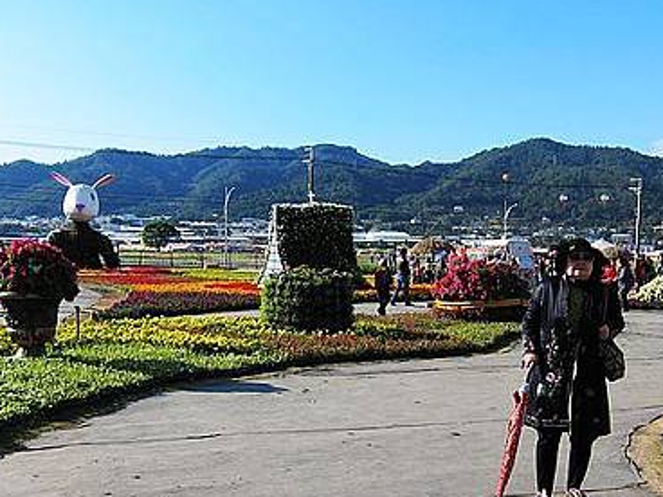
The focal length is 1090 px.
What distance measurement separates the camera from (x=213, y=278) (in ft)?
117

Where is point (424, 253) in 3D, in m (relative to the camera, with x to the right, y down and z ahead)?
(4.26, 0.21, 50.10)

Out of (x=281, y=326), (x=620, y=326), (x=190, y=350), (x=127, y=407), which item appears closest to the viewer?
(x=620, y=326)

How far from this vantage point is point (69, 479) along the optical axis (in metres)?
6.92

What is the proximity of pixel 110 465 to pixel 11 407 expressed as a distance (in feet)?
6.39

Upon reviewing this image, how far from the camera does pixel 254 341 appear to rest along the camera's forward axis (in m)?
14.6

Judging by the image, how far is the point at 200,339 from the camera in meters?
14.6

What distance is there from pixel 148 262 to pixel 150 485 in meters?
54.0

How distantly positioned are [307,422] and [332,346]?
5.23 metres

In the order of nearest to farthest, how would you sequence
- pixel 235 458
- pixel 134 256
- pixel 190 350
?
pixel 235 458 < pixel 190 350 < pixel 134 256

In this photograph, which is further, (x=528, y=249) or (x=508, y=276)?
(x=528, y=249)

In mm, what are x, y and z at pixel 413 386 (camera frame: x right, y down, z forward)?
(866, 1456, 11492)

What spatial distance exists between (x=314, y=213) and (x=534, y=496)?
56.9ft

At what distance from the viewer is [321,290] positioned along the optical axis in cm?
1631

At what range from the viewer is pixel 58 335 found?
1490 centimetres

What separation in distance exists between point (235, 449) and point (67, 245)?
33385mm

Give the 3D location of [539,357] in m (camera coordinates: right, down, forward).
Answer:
(1.16, 0.61, 6.03)

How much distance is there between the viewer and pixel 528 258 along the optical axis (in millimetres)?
37125

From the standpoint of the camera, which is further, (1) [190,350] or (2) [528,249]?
(2) [528,249]

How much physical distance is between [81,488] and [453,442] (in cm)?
282

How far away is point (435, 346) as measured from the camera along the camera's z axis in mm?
14983

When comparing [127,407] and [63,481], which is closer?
[63,481]

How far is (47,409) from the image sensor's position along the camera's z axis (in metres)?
9.23
